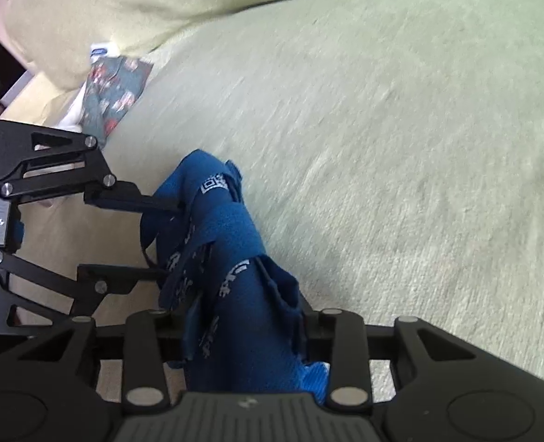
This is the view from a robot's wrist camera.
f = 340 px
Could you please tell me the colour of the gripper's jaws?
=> Black
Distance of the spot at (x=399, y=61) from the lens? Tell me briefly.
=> It's 246 millimetres away.
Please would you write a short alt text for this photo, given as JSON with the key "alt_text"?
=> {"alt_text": "A robot gripper over a bunched-up blue patterned cloth on a pale fabric surface"}
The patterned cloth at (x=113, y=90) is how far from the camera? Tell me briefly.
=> Approximately 524 millimetres.
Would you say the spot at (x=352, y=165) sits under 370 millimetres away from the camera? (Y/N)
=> Y.
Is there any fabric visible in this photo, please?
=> Yes, there is.
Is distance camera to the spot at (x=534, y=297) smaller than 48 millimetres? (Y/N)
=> N.
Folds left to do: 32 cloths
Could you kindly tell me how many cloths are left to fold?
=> There are 32 cloths left to fold.
